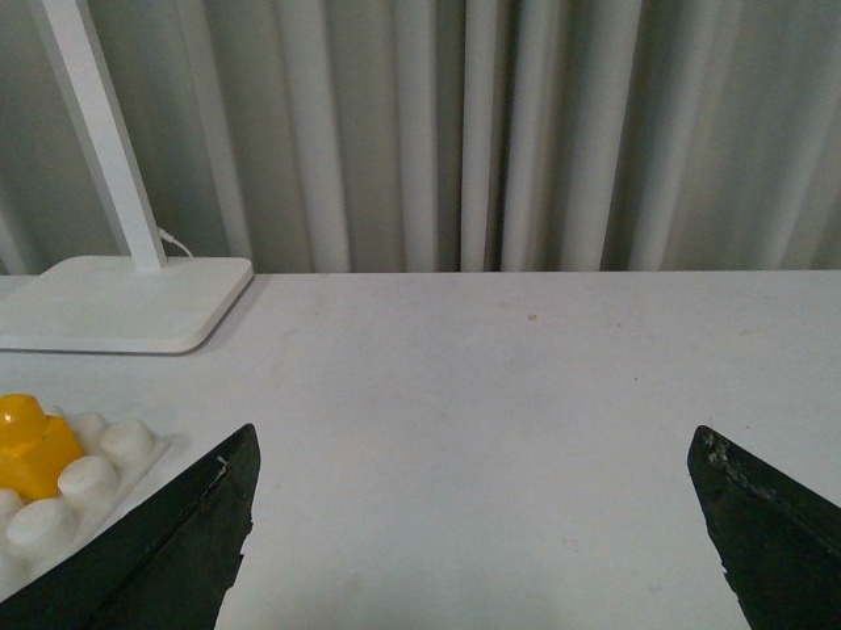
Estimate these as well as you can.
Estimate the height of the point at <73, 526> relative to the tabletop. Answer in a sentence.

Its height is 19 millimetres.

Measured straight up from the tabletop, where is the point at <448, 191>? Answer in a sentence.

It's 75 millimetres up.

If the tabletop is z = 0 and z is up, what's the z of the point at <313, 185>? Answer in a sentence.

Its height is 89 millimetres.

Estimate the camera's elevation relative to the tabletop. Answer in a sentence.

The camera is at 254 millimetres.

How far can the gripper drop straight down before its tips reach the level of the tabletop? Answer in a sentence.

The drop is 183 millimetres.

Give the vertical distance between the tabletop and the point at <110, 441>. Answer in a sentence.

It's 29 millimetres up.

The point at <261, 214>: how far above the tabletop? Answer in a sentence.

It's 51 millimetres up.

